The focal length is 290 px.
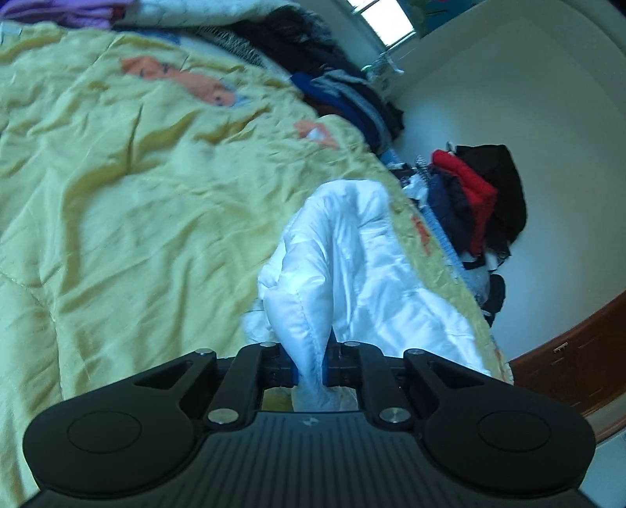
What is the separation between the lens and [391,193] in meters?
0.673

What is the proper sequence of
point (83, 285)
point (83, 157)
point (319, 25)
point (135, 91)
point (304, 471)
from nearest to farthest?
point (304, 471)
point (83, 285)
point (83, 157)
point (135, 91)
point (319, 25)

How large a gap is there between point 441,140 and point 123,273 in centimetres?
268.5

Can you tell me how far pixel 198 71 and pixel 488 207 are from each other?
1.699 meters

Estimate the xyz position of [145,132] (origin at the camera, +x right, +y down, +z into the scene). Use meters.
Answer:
(-0.134, -0.104, 0.194)

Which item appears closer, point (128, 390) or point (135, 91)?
point (128, 390)

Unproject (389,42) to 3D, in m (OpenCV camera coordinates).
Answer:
(0.647, -1.788, 1.846)

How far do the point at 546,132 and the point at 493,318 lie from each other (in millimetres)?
1636

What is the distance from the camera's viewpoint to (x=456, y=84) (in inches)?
84.24

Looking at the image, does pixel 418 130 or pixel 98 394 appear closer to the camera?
pixel 98 394

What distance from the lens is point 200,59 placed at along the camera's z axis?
0.359 metres

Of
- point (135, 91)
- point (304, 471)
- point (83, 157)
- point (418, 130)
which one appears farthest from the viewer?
point (418, 130)

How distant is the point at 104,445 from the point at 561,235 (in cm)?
257.3

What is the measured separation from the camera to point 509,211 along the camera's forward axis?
1.562 meters

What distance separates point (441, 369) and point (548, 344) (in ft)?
8.272

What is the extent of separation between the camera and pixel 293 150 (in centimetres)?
36.8

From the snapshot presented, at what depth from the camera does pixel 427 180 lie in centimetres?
160.8

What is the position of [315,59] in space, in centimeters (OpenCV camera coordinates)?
(1.4, -56.7, 68.7)

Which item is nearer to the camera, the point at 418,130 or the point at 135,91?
the point at 135,91

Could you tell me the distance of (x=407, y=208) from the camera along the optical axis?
2.395 feet

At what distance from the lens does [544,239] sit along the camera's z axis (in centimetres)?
173.6

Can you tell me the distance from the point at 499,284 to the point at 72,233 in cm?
237.7

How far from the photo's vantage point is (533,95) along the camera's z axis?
1692 millimetres
